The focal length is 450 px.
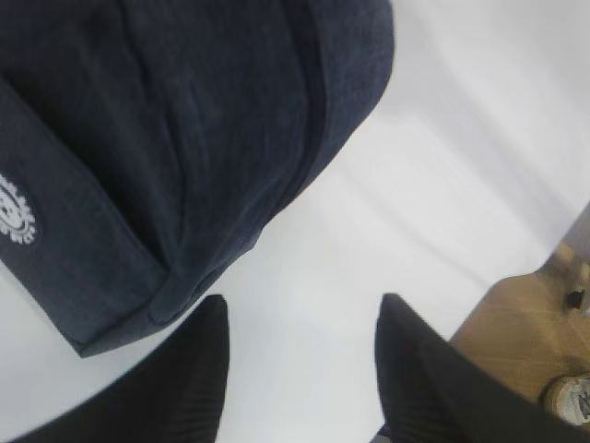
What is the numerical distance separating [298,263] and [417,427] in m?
0.24

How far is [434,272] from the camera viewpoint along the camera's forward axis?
365 millimetres

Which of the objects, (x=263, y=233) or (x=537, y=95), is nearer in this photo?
(x=263, y=233)

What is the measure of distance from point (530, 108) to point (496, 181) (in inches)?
3.87

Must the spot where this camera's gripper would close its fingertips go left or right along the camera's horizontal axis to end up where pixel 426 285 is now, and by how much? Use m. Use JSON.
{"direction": "right", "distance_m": 0.101}

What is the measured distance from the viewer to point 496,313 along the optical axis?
1.269ft

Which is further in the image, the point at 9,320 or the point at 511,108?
the point at 511,108

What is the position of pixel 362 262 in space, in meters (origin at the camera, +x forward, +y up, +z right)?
(0.343, -0.042, 0.051)

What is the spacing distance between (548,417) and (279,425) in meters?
0.26

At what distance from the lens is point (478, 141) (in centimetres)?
41.6

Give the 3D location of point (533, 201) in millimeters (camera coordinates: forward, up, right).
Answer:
(423, 4, 221)

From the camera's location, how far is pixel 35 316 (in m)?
0.26

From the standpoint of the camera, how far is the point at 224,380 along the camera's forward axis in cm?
11.1

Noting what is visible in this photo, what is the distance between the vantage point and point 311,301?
1.050 feet

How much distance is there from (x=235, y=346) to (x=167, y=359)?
0.22 meters

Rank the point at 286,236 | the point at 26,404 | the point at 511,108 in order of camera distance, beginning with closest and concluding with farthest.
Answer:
the point at 26,404, the point at 286,236, the point at 511,108

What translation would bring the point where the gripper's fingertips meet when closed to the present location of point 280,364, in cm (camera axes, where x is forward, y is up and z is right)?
(18.2, -7.3, -1.2)

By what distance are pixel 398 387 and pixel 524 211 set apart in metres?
0.37

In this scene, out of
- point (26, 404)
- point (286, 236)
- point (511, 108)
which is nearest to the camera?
point (26, 404)

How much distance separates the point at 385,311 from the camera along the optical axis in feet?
0.37

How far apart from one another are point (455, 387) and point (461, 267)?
320 millimetres

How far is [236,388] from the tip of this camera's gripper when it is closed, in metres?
0.19

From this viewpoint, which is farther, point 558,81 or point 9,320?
point 558,81

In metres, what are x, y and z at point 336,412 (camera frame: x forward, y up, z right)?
(0.309, -0.139, 0.028)

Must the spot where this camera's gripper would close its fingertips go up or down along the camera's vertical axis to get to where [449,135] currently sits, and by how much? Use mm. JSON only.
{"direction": "up", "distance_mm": 95}

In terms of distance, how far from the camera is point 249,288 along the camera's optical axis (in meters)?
0.31

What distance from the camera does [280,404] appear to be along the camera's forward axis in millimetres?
296
